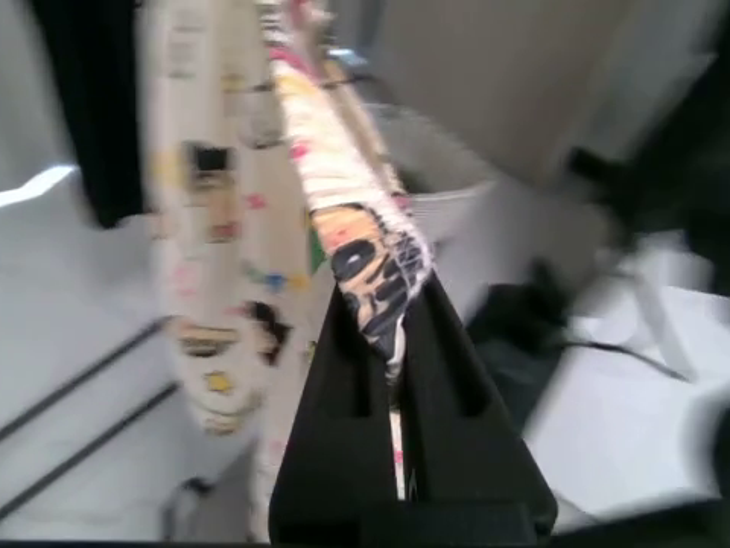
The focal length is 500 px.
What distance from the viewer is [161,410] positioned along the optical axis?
3.439 feet

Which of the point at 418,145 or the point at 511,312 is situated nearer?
the point at 511,312

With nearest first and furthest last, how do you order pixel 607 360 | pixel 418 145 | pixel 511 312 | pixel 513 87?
pixel 511 312 < pixel 418 145 < pixel 607 360 < pixel 513 87

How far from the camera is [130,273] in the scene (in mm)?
1259

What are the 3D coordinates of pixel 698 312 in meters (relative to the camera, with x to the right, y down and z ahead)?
(0.945, 0.111, 1.452)

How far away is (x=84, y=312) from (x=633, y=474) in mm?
1325

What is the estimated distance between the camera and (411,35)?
66.80 inches

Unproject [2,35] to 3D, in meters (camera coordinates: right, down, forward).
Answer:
(-0.850, -0.558, 1.104)

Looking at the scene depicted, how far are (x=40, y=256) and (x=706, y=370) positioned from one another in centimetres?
176.6

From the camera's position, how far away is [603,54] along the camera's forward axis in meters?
1.385

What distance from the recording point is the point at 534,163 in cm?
165.8

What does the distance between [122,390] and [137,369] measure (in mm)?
57

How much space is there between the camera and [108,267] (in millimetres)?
1258

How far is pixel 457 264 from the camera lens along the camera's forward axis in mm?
1437

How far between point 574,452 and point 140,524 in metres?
0.923

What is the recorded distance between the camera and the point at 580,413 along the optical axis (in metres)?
1.201

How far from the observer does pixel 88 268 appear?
1246 millimetres

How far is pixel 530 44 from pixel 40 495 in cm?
166.8

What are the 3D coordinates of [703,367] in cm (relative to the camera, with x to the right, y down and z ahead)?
(88.3, 24.5, 133.7)

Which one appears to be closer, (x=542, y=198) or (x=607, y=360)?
(x=607, y=360)

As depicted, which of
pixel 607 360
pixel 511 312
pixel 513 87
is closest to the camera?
pixel 511 312

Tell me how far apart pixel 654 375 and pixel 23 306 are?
1.583m

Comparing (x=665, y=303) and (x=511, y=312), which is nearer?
(x=511, y=312)
